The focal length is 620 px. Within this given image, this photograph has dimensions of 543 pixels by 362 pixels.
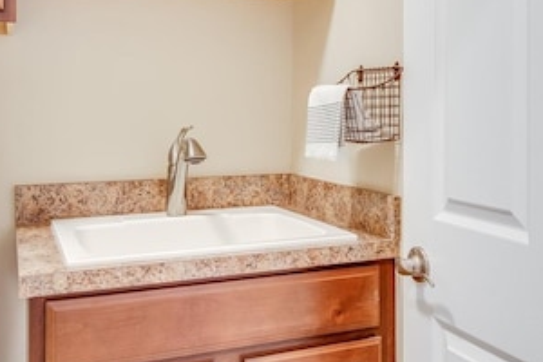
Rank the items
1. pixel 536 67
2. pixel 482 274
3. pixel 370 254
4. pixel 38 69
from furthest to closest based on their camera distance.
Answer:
pixel 38 69
pixel 370 254
pixel 482 274
pixel 536 67

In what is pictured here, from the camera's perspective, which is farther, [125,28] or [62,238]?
[125,28]

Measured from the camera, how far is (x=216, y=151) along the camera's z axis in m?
2.00

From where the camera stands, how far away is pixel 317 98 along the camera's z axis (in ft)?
5.05

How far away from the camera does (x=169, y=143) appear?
194 centimetres

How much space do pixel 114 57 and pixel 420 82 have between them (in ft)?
3.43

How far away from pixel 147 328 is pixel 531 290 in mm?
753

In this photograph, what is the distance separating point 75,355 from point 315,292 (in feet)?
1.65

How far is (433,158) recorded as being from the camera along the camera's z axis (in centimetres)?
113

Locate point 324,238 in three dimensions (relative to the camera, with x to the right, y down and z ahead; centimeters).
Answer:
(13, 13, 151)

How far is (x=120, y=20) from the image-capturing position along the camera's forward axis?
1849 millimetres

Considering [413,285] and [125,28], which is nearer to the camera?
[413,285]

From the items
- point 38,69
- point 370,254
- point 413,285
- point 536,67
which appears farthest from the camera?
point 38,69

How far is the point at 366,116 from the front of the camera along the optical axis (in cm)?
149

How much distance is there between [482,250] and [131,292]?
27.3 inches

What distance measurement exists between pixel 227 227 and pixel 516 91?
110 cm

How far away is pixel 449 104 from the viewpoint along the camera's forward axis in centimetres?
107

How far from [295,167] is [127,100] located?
567 millimetres

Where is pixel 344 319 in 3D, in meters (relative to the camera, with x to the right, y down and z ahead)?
(0.17, 0.31, 1.47)

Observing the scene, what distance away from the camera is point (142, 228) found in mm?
1793

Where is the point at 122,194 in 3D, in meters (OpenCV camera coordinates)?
(-0.43, 0.03, 1.89)

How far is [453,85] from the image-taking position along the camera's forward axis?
1.05 meters

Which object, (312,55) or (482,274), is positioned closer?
(482,274)
